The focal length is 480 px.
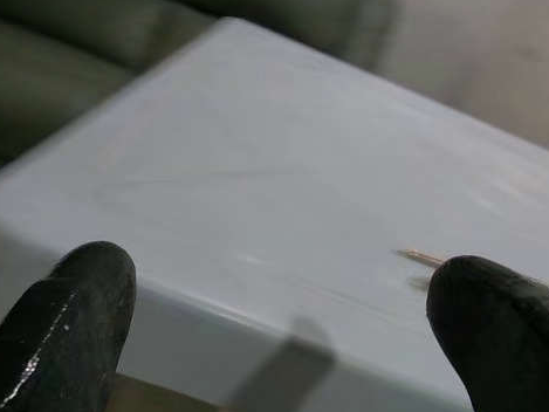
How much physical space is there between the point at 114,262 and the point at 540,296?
0.074 m

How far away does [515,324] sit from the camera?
7.5cm

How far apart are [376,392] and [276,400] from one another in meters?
0.035

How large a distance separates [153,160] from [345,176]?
0.147 metres

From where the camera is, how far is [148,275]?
6.36 inches

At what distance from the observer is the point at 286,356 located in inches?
6.38

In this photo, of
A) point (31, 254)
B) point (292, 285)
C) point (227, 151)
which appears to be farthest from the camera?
point (227, 151)

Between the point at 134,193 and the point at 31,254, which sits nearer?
the point at 31,254

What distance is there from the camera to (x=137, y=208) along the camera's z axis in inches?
7.62

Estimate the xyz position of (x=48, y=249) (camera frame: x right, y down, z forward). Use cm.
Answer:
(-7.4, 1.5, 15.3)

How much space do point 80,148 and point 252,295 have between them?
10.9 centimetres

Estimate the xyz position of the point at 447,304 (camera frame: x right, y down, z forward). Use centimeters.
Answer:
(3.4, 2.0, 9.6)

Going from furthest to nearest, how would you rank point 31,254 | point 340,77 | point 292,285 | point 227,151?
1. point 340,77
2. point 227,151
3. point 292,285
4. point 31,254

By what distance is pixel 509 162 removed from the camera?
0.669 metres

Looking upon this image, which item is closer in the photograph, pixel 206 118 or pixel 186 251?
pixel 186 251

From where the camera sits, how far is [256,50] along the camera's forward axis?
61.8cm

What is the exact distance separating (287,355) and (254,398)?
0.021 metres

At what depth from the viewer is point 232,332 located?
15.8 cm

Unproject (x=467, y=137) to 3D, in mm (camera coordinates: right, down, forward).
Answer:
(280, -98, 714)

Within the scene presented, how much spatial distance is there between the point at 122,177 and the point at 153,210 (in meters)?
0.027

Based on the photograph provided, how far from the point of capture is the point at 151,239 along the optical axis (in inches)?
7.07

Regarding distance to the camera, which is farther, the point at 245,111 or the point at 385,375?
the point at 245,111

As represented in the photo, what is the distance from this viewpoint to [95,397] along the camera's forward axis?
0.077m
